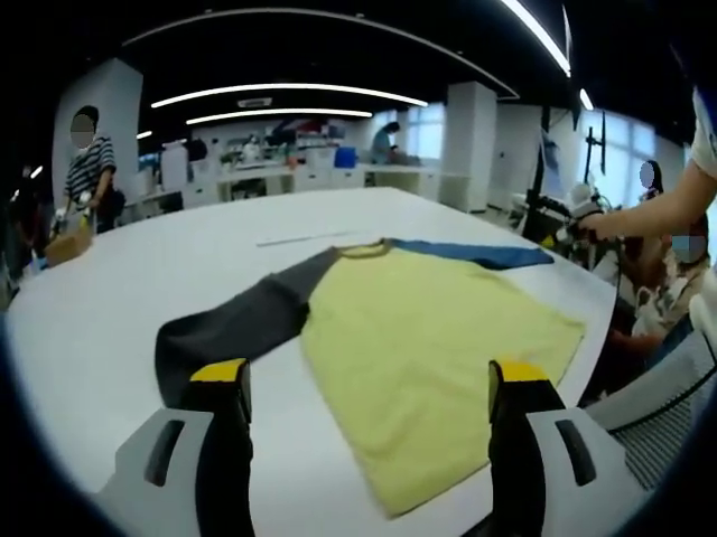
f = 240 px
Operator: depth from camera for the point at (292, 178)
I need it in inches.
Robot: About 89.1 in
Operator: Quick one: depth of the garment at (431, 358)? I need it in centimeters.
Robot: About 23.7 cm
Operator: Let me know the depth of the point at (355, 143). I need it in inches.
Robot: About 214.5 in
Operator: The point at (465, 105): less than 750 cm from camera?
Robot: Yes
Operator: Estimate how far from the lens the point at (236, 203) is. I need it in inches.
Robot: About 37.3 in
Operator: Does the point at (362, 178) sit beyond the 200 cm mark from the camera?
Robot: Yes
